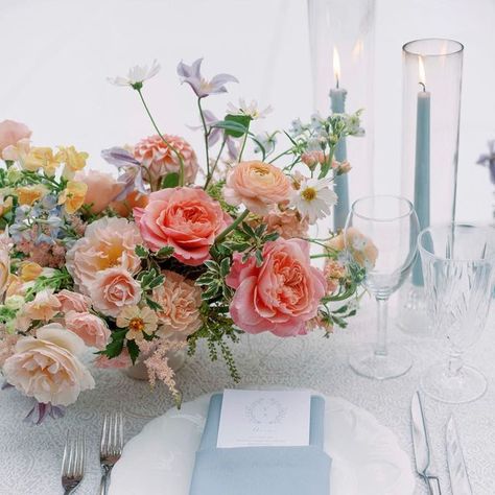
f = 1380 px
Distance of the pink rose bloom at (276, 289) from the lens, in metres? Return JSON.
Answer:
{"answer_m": 1.291}
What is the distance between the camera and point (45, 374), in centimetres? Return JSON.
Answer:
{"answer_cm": 127.3}
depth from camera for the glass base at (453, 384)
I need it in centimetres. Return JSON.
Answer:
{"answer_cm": 139.2}
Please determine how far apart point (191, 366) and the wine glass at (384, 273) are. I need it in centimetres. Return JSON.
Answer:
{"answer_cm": 23.1}
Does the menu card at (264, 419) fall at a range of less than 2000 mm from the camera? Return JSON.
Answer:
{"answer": true}
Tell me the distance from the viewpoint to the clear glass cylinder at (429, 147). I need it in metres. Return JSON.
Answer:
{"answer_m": 1.480}
